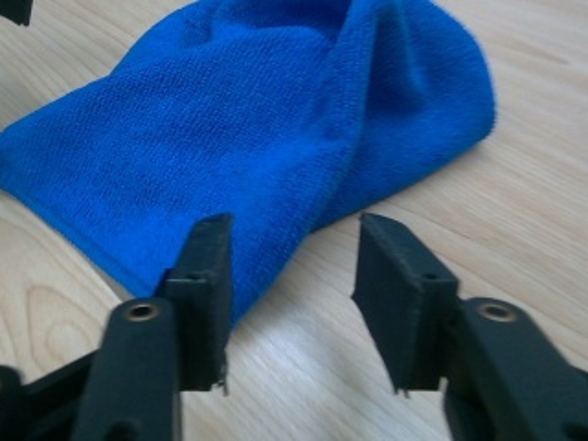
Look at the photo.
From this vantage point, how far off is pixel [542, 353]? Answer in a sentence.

Seen from the camera, pixel [542, 353] lies at a depth of 6.1 centimetres.

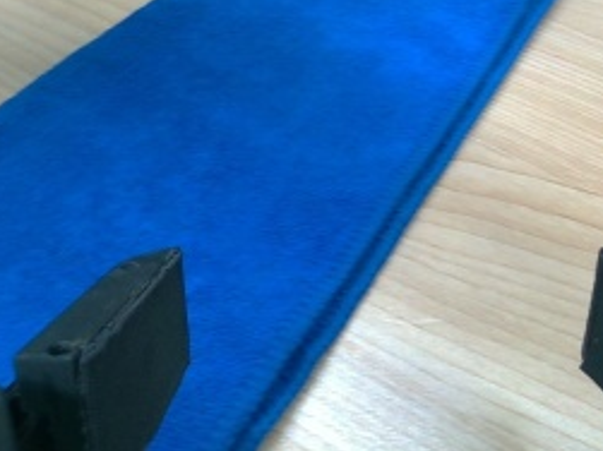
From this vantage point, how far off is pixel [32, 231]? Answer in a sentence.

Seen from the camera, pixel [32, 231] lies at a depth of 17.2 centimetres.

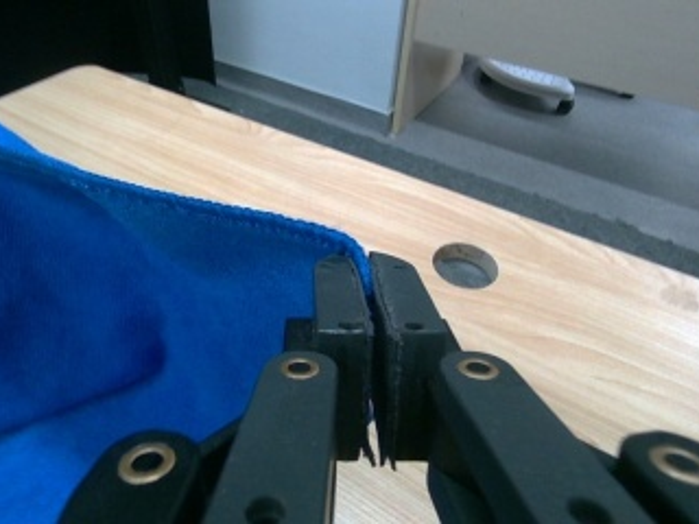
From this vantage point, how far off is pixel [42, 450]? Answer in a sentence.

Seen from the camera, pixel [42, 450] lies at a depth of 24.3 centimetres.

